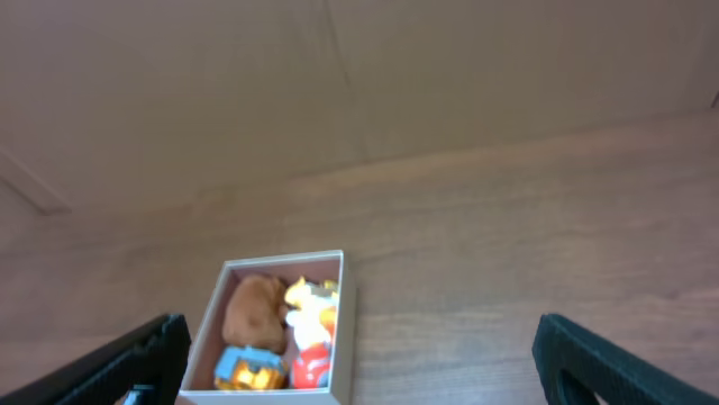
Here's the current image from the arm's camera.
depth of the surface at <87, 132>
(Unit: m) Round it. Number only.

0.78

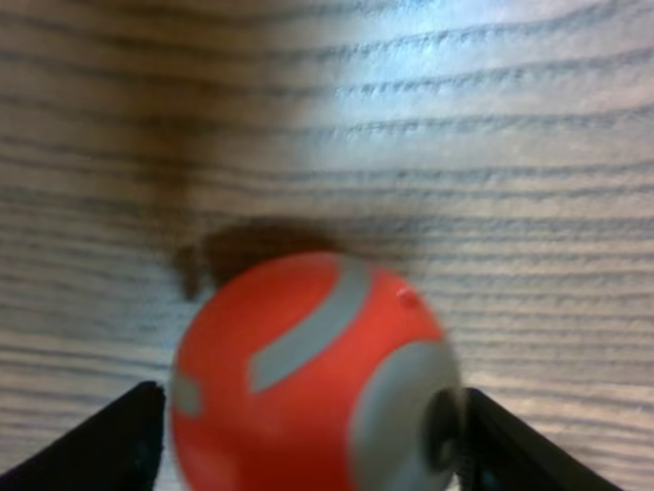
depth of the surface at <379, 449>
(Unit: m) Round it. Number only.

0.08

